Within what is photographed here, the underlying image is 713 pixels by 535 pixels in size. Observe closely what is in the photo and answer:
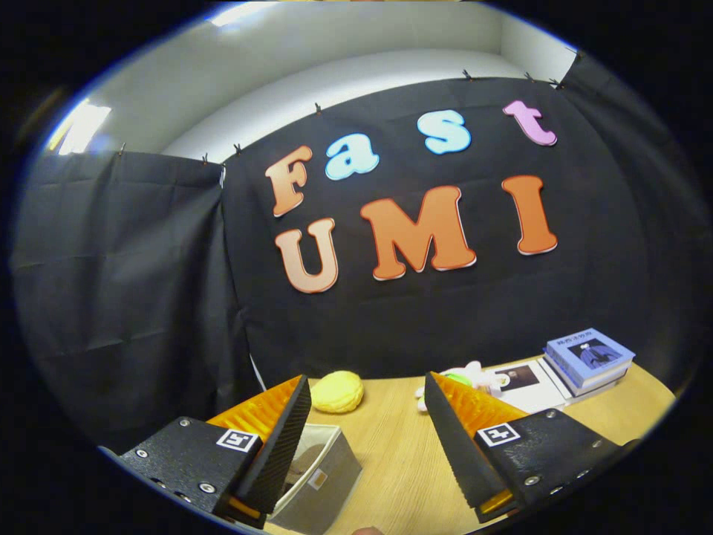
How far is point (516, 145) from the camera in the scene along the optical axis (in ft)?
2.124

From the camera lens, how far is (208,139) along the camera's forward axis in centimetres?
148.5

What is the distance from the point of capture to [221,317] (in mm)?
914

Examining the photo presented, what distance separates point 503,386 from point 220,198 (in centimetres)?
151.3

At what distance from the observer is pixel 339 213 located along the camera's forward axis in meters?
0.899

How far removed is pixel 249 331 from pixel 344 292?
529mm

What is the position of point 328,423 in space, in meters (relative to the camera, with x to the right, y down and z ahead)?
(-0.077, 0.459, 0.504)

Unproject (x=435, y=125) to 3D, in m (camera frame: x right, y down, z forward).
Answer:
(0.301, -0.642, 0.766)

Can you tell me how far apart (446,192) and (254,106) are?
1.667 meters

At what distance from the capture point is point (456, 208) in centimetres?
73.9

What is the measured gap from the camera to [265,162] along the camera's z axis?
1.076m

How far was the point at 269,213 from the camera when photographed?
103.9cm

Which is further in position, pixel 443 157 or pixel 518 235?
pixel 443 157

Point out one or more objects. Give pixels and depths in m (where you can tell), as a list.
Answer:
- small white plush toy (474,375): 0.446 m
- light strip (79,128)
- wooden table (395,461)

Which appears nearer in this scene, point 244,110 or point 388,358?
point 388,358

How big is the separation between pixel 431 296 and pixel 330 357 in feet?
1.593

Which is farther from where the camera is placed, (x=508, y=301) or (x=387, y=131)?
(x=387, y=131)

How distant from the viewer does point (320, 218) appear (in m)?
0.931
